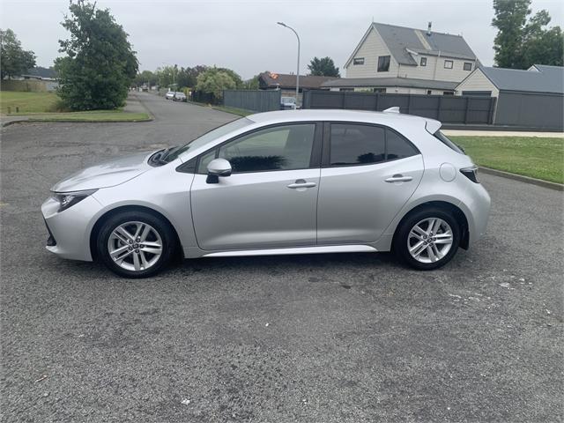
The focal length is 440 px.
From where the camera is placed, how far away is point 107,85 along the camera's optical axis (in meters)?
33.9

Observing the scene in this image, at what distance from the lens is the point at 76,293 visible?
3.88 m

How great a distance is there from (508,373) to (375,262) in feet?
6.54

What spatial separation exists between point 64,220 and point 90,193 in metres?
0.34

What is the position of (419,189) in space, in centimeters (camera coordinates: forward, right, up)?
(438, 139, 22)

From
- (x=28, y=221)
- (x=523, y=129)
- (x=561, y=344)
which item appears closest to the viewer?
(x=561, y=344)

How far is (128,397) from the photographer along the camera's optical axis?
2.60m

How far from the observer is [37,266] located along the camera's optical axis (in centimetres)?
439

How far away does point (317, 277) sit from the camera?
4.37m

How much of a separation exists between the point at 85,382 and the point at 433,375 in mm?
2254

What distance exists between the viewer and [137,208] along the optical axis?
4.04 meters

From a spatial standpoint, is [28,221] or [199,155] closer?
[199,155]

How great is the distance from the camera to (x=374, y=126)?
178 inches

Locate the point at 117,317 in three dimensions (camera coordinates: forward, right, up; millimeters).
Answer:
(3500, -1322, -854)

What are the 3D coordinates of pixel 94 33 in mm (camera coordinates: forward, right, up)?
(32594, -14026, 13366)

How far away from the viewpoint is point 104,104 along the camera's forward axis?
34406 millimetres

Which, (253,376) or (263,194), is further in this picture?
(263,194)

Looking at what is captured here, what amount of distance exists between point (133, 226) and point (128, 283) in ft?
1.79

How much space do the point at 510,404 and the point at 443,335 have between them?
77 cm

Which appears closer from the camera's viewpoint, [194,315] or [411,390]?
[411,390]

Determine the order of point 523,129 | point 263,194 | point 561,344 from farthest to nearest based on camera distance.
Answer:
1. point 523,129
2. point 263,194
3. point 561,344

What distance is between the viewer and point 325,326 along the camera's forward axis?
3.47 metres

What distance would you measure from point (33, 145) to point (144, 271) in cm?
1133
